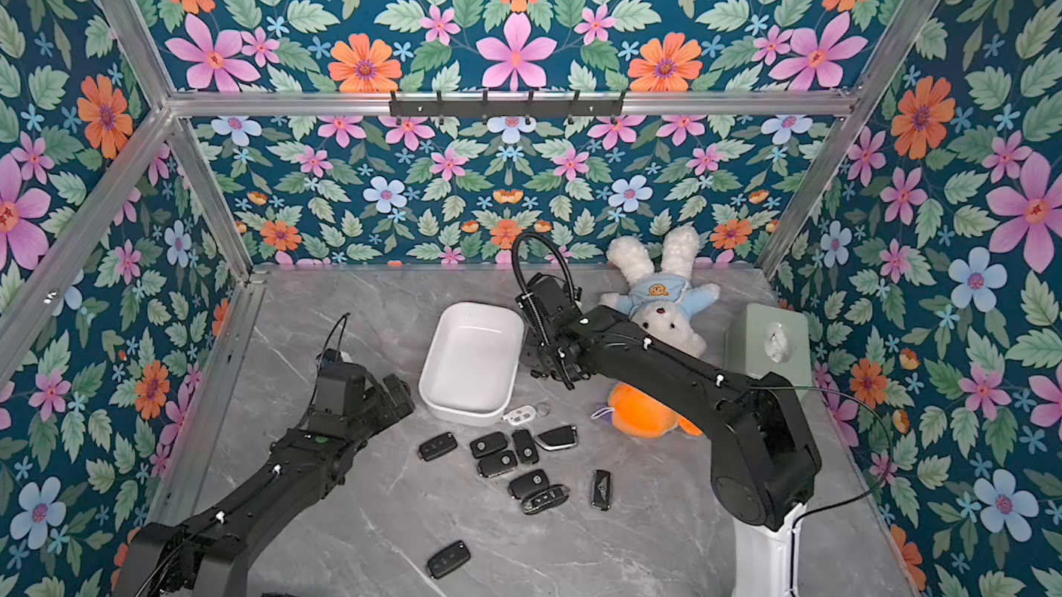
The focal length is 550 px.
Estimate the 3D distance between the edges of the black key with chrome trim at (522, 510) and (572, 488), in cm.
8.8
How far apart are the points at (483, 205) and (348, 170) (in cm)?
28.0
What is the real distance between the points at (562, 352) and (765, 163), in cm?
67.6
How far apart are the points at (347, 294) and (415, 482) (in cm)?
45.1
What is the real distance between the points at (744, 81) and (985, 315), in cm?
50.1
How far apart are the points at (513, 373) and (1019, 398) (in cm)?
68.5
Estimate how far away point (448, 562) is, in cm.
82.3
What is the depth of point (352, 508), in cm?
89.4
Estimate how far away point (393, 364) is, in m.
1.063
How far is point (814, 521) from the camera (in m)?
0.881
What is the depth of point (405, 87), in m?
0.946
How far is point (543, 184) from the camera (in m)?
1.101
